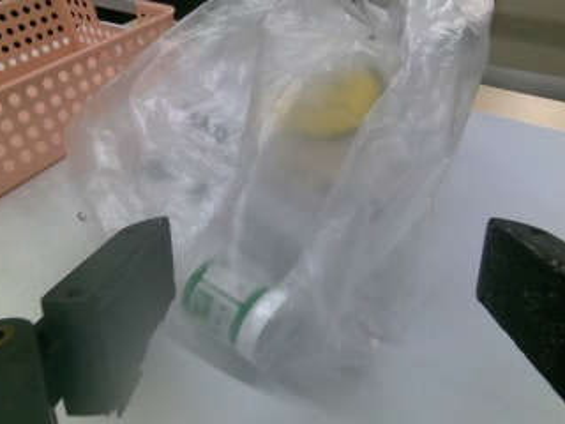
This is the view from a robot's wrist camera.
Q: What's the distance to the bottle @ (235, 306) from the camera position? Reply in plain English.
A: The distance between the lens and the bottle @ (235, 306) is 207 mm.
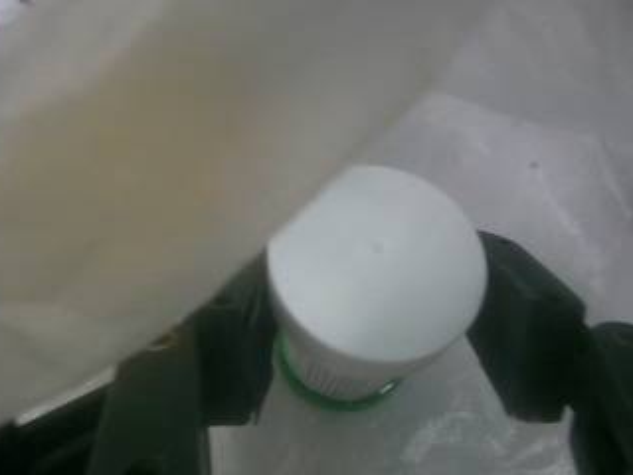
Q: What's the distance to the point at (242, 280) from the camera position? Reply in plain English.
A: The distance between the lens and the point at (242, 280) is 80 mm.
